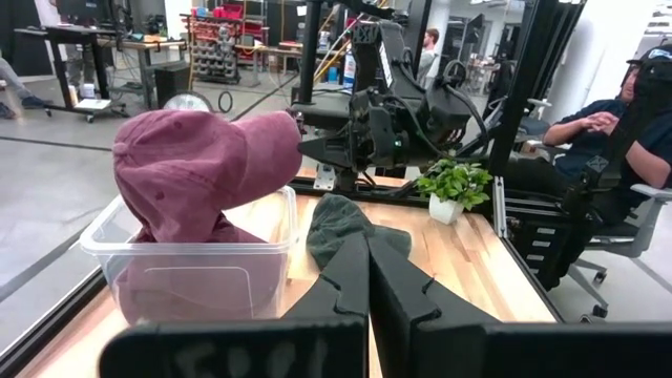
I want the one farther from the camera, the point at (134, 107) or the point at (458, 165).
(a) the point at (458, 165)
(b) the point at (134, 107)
b
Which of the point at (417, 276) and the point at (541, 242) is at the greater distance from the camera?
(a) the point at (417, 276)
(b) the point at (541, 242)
b
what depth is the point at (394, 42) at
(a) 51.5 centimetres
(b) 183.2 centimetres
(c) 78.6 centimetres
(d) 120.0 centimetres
a
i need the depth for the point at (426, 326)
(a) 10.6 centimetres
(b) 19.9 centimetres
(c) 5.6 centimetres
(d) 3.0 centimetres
c
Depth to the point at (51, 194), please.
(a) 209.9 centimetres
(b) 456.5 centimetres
a
